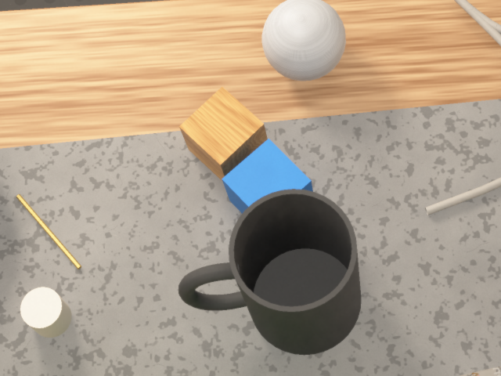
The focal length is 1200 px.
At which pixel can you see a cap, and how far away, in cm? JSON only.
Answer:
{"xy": [45, 312], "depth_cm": 76.3}

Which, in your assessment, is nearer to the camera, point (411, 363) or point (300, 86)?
point (411, 363)

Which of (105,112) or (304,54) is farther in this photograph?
(105,112)

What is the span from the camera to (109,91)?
84.5cm

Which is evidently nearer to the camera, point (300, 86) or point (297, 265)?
point (297, 265)

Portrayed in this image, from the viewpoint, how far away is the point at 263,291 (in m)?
0.78

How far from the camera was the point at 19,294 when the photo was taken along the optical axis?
797 millimetres

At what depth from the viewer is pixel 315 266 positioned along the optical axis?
0.78 metres

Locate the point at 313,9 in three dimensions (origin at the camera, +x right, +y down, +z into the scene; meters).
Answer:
(0.041, -0.118, 0.789)

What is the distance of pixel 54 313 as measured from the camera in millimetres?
762

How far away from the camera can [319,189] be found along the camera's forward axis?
800 millimetres

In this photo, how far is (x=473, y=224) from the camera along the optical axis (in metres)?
0.78

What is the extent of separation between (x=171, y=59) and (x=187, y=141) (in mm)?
78

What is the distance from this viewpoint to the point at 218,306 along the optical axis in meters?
0.75

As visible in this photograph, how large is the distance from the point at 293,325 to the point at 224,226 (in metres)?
0.13

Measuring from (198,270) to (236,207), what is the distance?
0.376 feet

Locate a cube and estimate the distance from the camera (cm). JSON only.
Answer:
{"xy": [222, 133], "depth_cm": 77.9}

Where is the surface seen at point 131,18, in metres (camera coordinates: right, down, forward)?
(-0.086, -0.122, 0.864)

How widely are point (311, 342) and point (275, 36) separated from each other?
0.668ft
